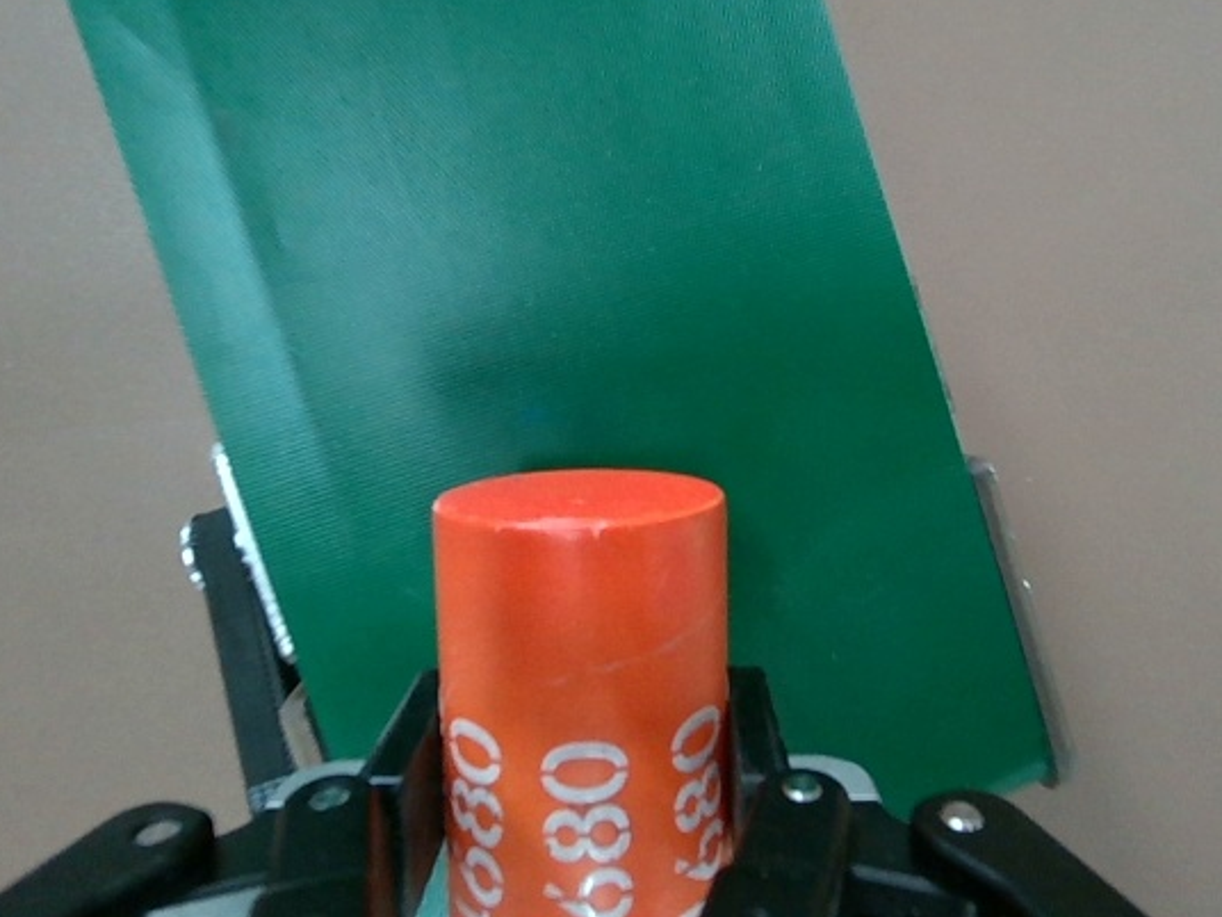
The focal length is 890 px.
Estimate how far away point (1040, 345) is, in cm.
26.9
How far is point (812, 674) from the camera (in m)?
0.19
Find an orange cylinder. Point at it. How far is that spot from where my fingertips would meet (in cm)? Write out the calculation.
Where the fingertips would meet: pixel (592, 716), depth ≈ 16.4 cm
Orange cylinder: pixel (582, 578), depth ≈ 11.7 cm
Ahead = object depth - fingertip depth = 11.7 - 16.4 = -4.7 cm
Right of the fingertips ≈ 0.2 cm
Down from the fingertips ≈ -3.6 cm
Distance = √(ahead² + right² + down²) = √((-4.7)² + 0.2² + (-3.6)²) = 5.9 cm
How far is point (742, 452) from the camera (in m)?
0.19
